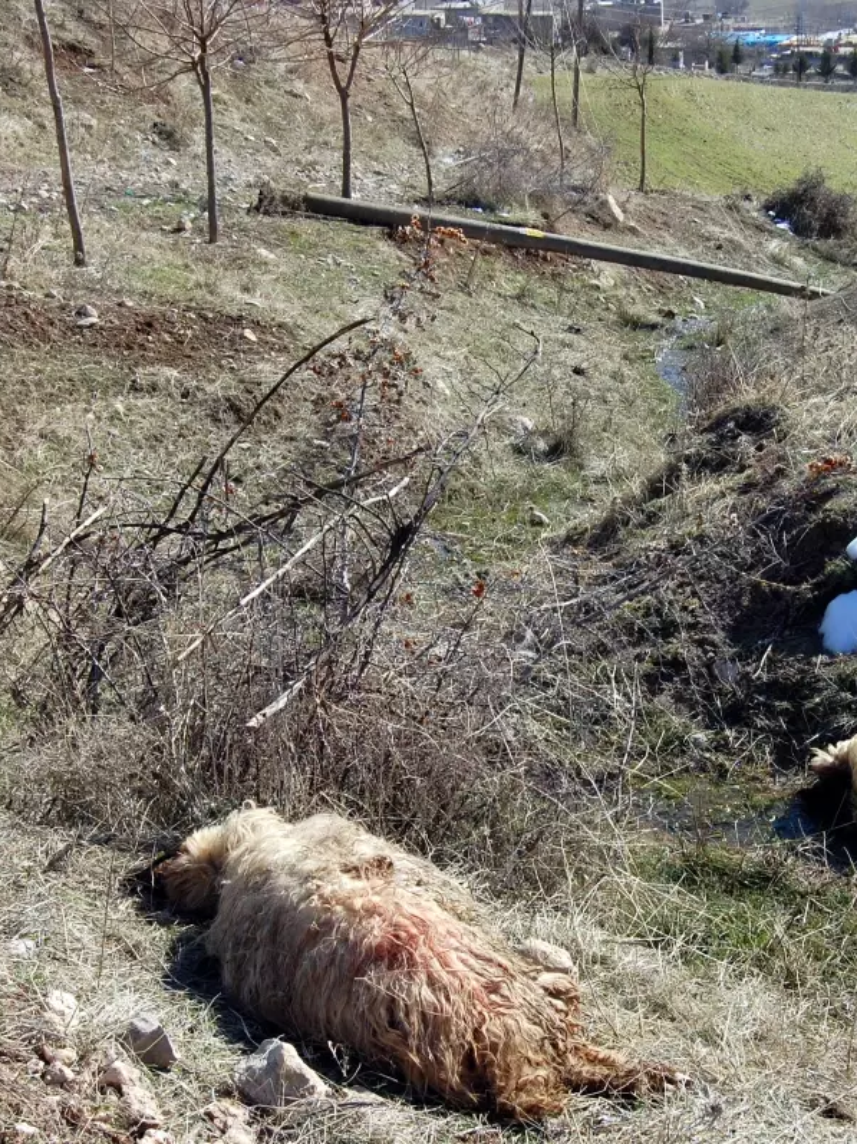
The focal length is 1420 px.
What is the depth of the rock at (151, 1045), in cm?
299.2
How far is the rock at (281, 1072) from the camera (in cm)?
292.4
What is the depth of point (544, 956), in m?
3.621
